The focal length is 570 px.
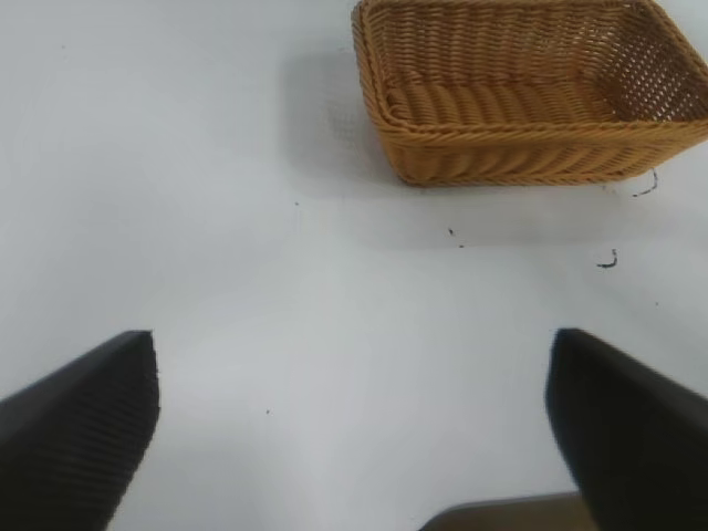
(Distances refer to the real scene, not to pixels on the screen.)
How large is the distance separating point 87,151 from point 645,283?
409 mm

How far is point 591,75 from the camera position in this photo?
50.5cm

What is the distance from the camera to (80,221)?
39.0cm

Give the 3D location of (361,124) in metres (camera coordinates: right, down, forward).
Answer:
(0.000, -0.104, 0.468)

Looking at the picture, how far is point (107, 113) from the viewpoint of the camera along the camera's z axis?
17.89 inches

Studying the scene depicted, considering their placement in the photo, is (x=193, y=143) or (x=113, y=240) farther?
(x=193, y=143)

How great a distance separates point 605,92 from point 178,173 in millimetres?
362

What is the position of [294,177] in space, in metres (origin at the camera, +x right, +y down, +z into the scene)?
(-0.050, -0.055, 0.428)

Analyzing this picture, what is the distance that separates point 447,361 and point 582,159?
0.176m

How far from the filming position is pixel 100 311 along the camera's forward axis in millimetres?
350

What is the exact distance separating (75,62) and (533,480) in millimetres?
472

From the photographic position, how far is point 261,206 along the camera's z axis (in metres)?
0.408

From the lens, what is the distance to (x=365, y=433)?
1.034 ft

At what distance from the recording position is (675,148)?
0.398 metres

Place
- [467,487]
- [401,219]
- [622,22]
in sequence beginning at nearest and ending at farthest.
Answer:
[467,487]
[401,219]
[622,22]

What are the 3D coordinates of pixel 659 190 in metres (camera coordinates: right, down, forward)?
(0.231, -0.046, 0.446)

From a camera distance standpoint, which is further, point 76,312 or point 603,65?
point 603,65

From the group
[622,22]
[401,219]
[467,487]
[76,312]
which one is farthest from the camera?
[622,22]

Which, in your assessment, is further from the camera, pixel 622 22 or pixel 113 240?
pixel 622 22

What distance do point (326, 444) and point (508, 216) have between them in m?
0.211

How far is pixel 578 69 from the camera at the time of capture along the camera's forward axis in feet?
1.660

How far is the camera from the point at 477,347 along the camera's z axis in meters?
0.351

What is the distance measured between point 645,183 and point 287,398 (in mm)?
322
